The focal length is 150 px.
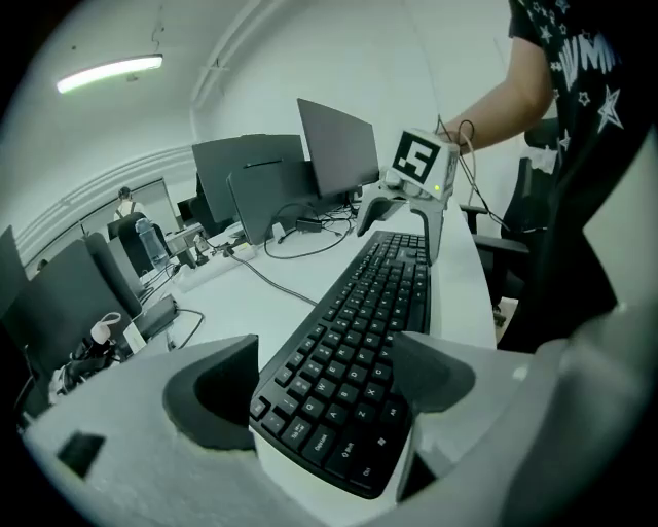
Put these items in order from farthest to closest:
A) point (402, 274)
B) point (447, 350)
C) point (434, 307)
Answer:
point (402, 274) > point (434, 307) > point (447, 350)

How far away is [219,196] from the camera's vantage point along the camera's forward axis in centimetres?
51.3

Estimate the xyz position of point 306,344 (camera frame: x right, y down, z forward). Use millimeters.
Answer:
(-23, 87, 150)

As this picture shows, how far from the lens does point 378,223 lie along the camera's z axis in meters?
0.52

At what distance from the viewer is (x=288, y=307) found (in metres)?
0.24

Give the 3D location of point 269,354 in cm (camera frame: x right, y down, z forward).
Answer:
(-7.4, 11.7, 17.0)

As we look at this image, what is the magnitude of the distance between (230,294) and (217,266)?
0.14m

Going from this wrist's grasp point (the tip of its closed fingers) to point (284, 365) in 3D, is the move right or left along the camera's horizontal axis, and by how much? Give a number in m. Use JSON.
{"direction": "left", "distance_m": 0.052}

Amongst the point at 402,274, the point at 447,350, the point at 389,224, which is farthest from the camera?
the point at 389,224

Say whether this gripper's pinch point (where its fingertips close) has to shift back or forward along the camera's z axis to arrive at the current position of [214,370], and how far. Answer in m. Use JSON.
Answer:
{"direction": "back", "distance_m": 0.064}

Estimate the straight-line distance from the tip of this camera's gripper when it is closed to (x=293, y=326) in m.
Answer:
0.12

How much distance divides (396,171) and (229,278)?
41.5 centimetres

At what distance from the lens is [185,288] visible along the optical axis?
0.33 m

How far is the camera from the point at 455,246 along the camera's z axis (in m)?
0.31

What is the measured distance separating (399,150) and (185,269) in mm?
569

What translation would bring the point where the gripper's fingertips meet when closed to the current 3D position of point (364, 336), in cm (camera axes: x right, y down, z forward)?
(3.0, 2.7, 4.4)

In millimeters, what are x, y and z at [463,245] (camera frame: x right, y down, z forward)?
(331, -39, 313)

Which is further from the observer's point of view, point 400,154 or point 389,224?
point 389,224

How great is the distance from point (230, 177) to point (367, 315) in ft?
1.55

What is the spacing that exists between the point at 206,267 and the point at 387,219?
0.61m

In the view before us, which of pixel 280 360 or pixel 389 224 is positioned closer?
pixel 280 360

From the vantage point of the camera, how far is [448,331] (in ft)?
0.50

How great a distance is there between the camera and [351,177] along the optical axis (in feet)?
2.19

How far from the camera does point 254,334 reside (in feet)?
0.66

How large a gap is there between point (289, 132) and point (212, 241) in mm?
1451

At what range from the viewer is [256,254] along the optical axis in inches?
17.67

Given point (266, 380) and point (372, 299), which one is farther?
point (372, 299)
